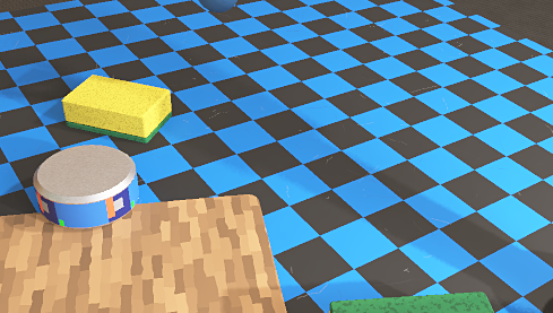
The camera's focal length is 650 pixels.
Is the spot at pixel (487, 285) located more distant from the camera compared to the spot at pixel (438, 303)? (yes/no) Yes
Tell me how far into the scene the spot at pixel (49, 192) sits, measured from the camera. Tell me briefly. The spot at pixel (49, 192) is at a depth of 0.551m.
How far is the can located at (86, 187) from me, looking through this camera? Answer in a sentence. The z-distance from the camera to the can located at (86, 187) is 0.558m.
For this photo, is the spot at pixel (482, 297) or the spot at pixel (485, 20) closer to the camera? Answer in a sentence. When the spot at pixel (482, 297) and the spot at pixel (485, 20) are compared by distance to the camera, the closer is the spot at pixel (482, 297).
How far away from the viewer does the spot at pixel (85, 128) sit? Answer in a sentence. The range from the camera to the spot at pixel (85, 128) is 0.691m.
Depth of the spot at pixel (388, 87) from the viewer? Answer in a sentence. Measured from the camera, the spot at pixel (388, 87) is 0.792m away.
